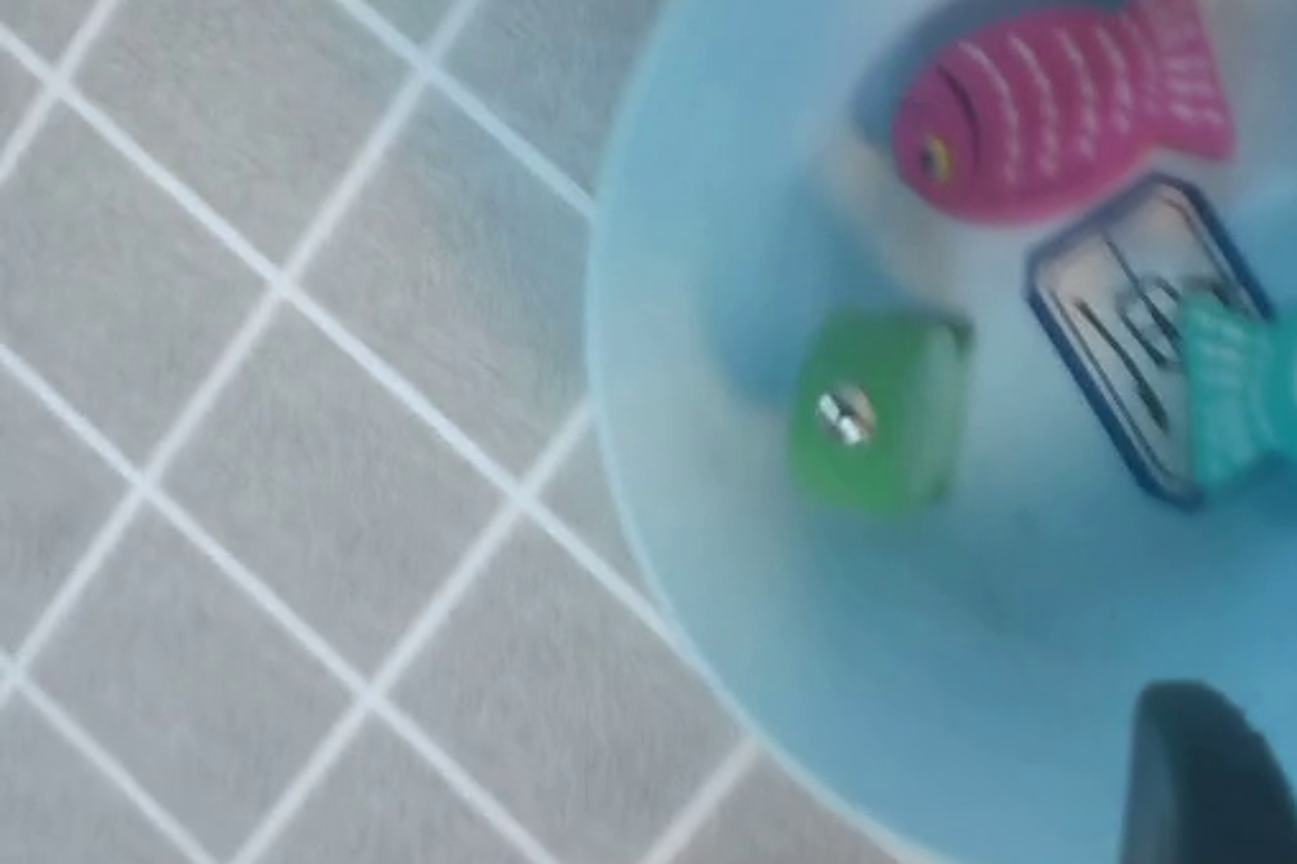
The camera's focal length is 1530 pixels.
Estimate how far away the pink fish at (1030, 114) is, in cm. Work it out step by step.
Actual size: about 4.1 cm
Opposite edges: (898, 160), (1211, 52)
Size in the image = sqrt((1211 - 898)^2 + (160 - 52)^2) = 331 px
Depth = focal length * actual size / size in the image = 1530 * 4.1 / 331 = 19.0 cm
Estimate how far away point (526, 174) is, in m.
0.223
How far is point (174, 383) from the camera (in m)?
0.241
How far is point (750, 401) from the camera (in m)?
0.193
